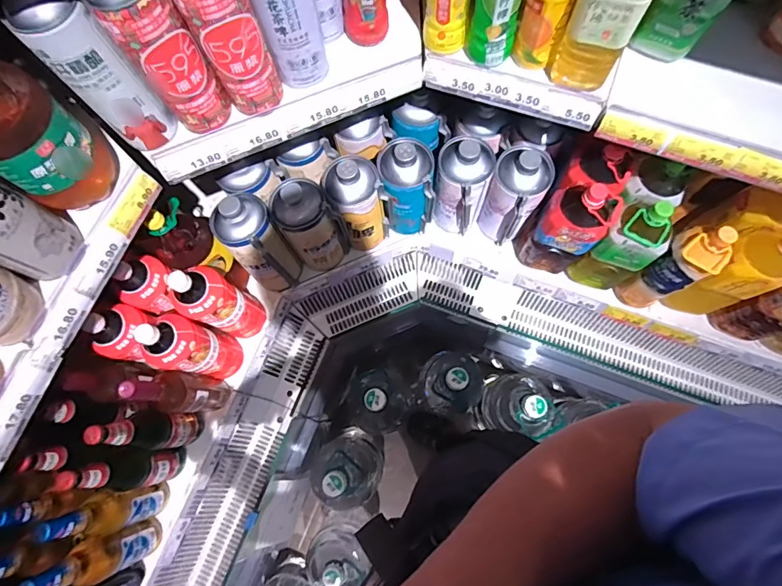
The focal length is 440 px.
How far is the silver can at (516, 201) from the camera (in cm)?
89.9
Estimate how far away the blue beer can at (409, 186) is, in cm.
90.5
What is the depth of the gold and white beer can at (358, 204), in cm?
89.7
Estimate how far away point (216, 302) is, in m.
0.791
